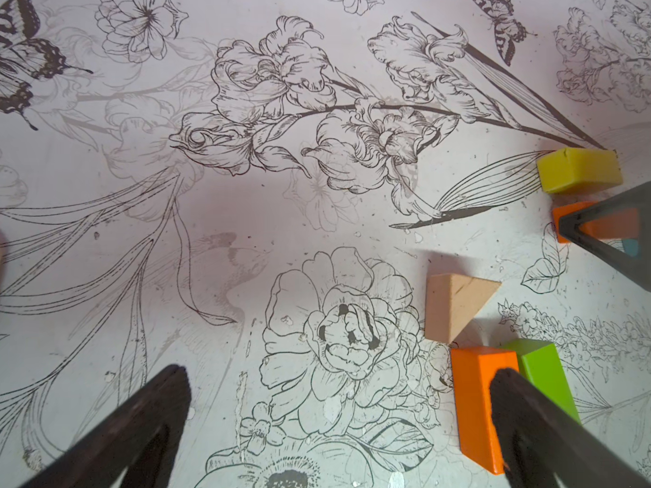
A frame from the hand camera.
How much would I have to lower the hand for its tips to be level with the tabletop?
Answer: 108 mm
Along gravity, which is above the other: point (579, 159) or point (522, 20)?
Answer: point (579, 159)
